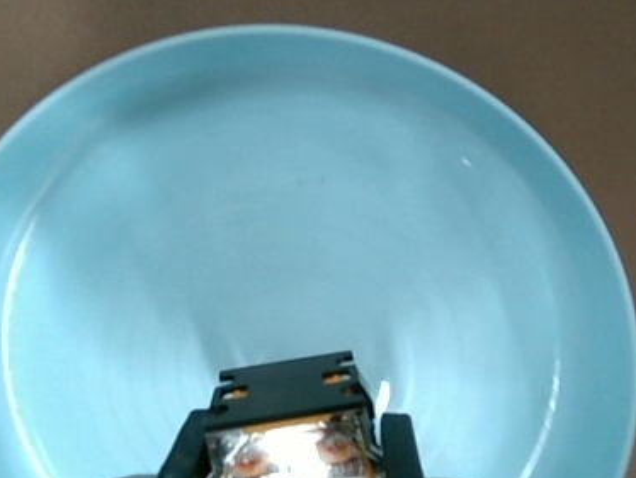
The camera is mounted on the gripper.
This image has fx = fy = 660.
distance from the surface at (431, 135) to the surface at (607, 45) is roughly 2 inches
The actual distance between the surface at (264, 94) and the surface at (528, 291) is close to 3 inches.
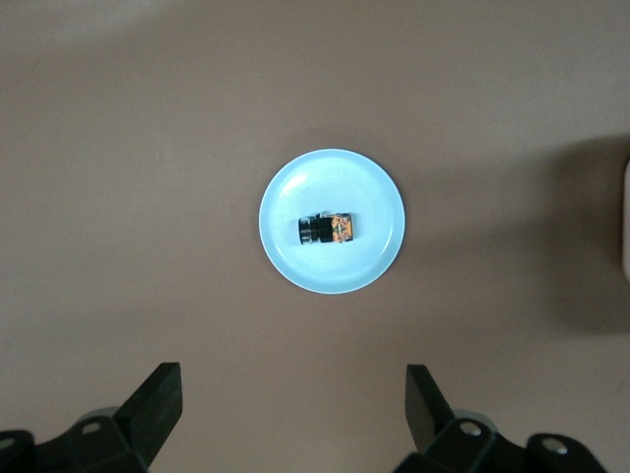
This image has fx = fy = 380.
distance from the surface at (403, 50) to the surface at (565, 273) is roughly 14 inches
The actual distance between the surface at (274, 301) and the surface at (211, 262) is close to 4 inches.
